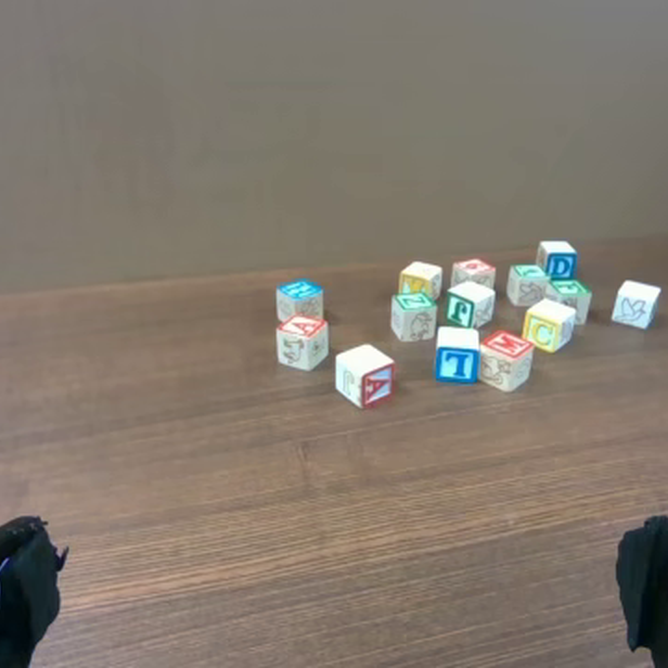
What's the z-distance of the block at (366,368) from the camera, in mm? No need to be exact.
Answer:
407 mm.
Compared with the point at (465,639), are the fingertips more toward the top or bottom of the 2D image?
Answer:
Top.
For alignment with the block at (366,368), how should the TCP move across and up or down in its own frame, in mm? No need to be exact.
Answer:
Right by 11 mm, down by 127 mm.
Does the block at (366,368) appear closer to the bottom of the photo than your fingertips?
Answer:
No.
